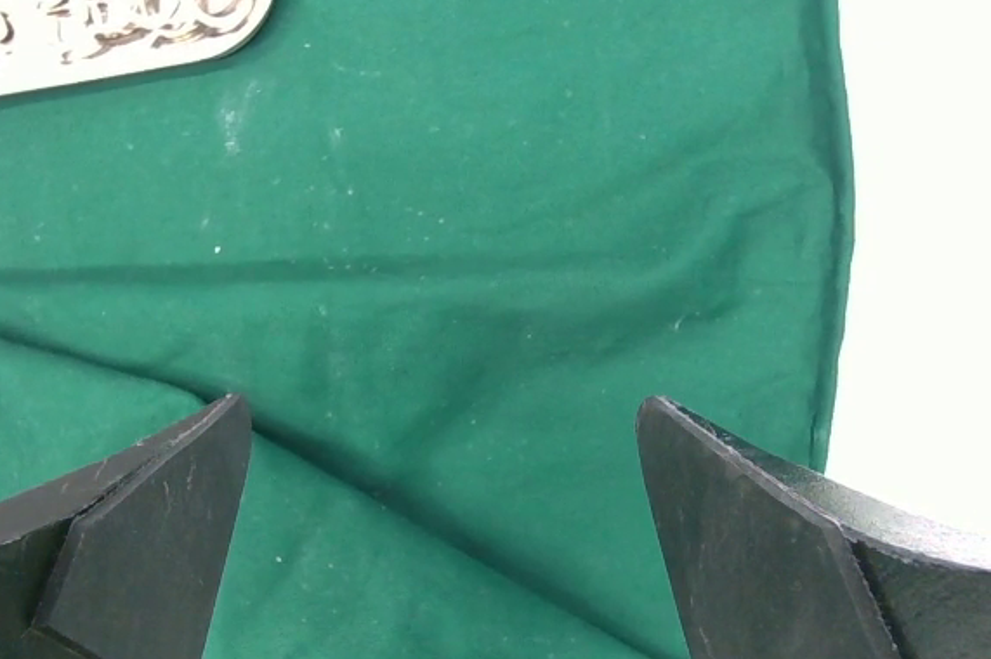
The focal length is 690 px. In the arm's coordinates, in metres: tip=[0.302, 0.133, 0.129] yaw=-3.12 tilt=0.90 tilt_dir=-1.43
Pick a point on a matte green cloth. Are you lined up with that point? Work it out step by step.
Matte green cloth: pixel (514, 182)
Spot straight below the gripper: (491, 384)
Error right in the image ≈ 0.010 m
Error up in the image ≈ 0.076 m
Image right, in the arm's axes = (cos(yaw), sin(yaw)) = (cos(-3.12), sin(-3.12)) = (-1.000, -0.022)
Image up, in the arm's axes = (-sin(yaw), cos(yaw)) = (0.022, -1.000)
Move = error right × image right + error up × image up = 0.010 × (-1.000, -0.022) + 0.076 × (0.022, -1.000) = (-0.008, -0.076) m
New position = tip + move = (0.302, 0.133) + (-0.008, -0.076) = (0.294, 0.057) m
Length of the move = √((-0.008)² + (-0.076)²) = 0.076 m
Lined up (within 0.02 m)? 0.076 ≥ 0.02, so no
